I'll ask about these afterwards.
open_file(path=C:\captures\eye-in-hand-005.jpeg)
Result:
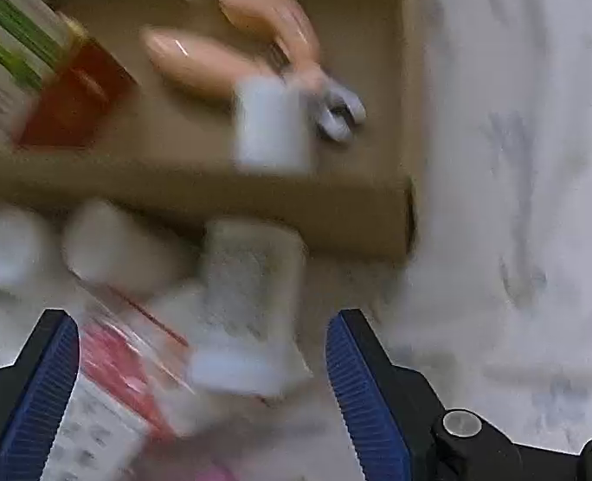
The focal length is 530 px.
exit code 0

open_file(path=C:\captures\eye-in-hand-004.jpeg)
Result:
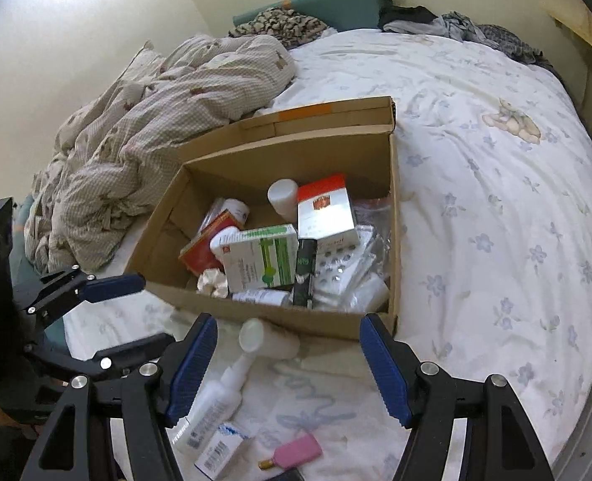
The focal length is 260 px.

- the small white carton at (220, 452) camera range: 174 millimeters
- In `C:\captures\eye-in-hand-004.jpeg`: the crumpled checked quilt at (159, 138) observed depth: 385 millimeters
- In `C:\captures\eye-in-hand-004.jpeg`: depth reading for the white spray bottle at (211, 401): 203 millimeters
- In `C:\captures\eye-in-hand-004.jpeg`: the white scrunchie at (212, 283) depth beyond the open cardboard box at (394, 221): 85 millimeters
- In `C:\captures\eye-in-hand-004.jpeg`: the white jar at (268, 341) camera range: 210 millimeters
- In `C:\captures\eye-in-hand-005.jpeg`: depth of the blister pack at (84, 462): 188 millimeters
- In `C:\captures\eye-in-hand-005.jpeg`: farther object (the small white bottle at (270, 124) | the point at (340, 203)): the small white bottle at (270, 124)
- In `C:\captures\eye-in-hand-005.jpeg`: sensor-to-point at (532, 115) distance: 223 millimeters
